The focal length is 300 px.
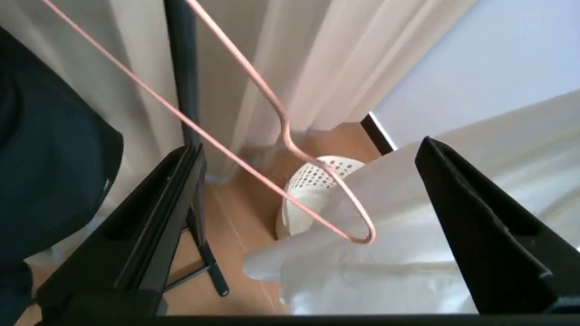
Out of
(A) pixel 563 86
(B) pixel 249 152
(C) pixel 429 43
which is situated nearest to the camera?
(A) pixel 563 86

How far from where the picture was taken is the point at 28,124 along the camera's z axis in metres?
0.378

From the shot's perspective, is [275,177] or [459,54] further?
[275,177]

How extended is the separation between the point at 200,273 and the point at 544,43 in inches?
52.26

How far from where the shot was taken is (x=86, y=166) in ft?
1.535

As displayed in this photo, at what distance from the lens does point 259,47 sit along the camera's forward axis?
0.667m

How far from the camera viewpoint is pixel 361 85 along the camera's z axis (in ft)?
3.818

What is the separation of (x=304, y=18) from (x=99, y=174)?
1.700ft

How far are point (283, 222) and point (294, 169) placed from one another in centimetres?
43.2

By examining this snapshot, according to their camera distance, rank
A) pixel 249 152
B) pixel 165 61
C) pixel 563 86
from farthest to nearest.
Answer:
pixel 249 152 > pixel 563 86 > pixel 165 61

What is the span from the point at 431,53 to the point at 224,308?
1214 millimetres

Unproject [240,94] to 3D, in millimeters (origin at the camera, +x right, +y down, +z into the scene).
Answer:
(-130, -188, 810)

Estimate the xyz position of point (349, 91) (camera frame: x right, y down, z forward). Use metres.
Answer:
(0.243, -0.286, 1.185)

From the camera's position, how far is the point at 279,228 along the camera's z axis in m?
1.153

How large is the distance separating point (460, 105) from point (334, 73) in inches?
19.39

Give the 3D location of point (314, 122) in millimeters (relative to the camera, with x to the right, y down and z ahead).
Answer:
(120, -184, 1342)

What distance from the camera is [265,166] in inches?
53.67

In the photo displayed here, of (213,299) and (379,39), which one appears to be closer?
(379,39)

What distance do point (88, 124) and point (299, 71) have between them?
538mm

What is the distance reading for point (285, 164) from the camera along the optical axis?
1410 mm

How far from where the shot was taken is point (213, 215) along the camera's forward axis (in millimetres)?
1245

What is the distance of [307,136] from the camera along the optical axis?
4.811 feet

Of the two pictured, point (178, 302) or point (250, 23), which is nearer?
point (250, 23)
